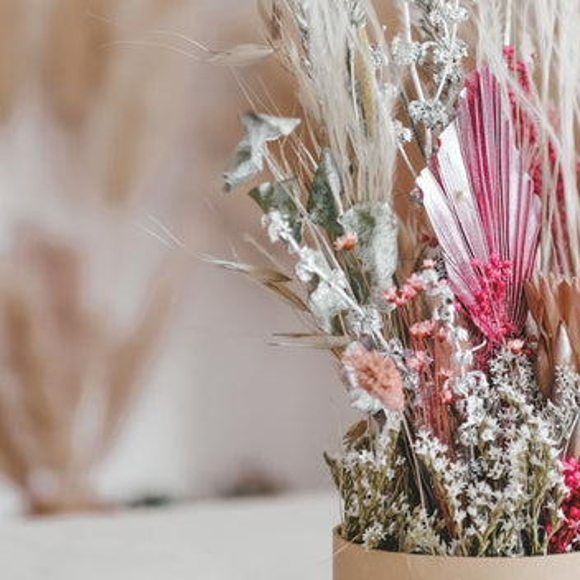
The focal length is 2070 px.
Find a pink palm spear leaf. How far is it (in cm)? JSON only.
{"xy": [483, 210], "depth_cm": 83.2}
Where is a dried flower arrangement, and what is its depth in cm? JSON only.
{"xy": [483, 219], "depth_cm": 83.2}
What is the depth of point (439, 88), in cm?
84.3
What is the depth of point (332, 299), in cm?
81.1
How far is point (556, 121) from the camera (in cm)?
85.0
